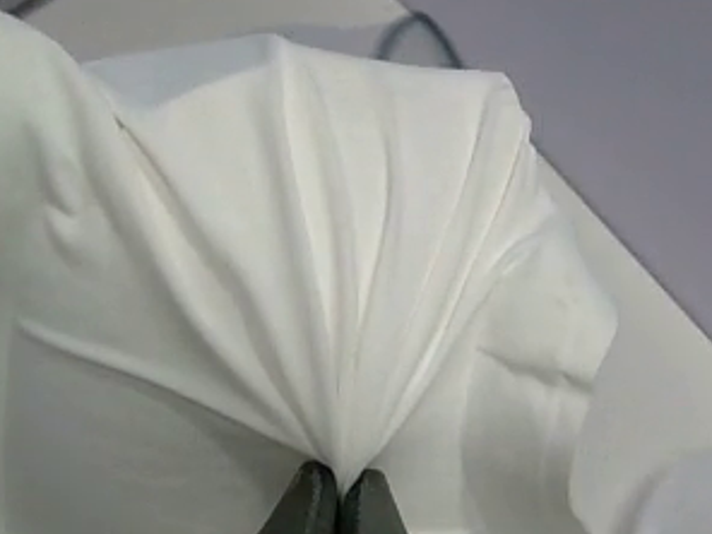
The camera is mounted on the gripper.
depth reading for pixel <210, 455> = 16 centimeters.
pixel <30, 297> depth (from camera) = 16 centimeters.
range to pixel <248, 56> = 17 centimeters.
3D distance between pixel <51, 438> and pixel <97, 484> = 1 centimeter.
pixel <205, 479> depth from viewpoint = 16 centimeters.
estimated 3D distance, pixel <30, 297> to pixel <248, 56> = 6 centimeters.
